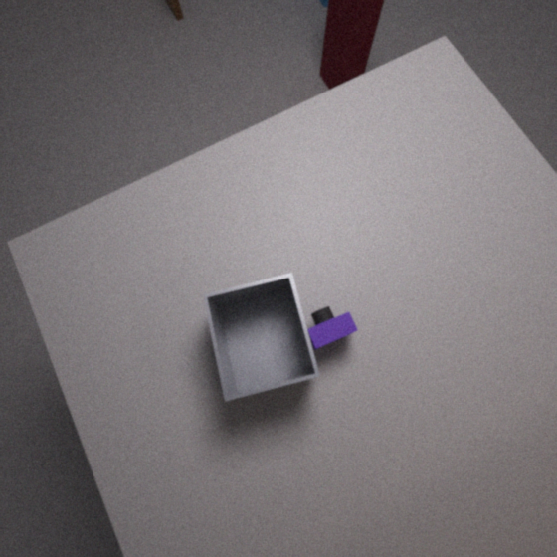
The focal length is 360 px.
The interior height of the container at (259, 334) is 12.6 cm.
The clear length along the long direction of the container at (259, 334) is 16.8 cm.
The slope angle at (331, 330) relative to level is 0 degrees.
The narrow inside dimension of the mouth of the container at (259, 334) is 14.6 cm.
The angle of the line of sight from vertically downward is 14 degrees.
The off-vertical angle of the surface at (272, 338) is 90 degrees.
